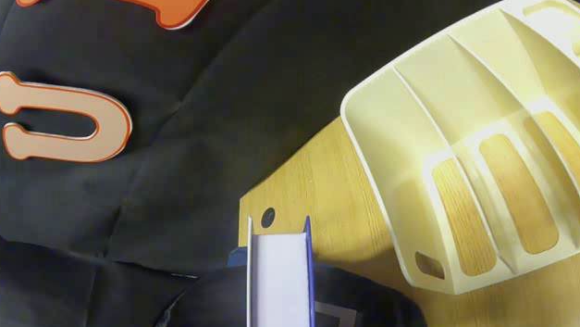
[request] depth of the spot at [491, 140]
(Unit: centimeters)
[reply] The spot at [491, 140] has a depth from the camera of 32.8cm.
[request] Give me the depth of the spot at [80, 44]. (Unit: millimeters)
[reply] The camera is separated from the spot at [80, 44] by 332mm.
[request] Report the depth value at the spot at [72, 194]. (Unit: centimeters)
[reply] In this image, the depth of the spot at [72, 194] is roughly 58.9cm.
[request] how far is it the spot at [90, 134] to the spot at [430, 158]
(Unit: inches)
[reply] Straight-line distance, the spot at [90, 134] to the spot at [430, 158]: 23.9in.
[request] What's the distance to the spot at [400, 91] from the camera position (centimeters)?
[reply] The depth of the spot at [400, 91] is 31.7cm.
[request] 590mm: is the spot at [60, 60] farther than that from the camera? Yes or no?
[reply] No
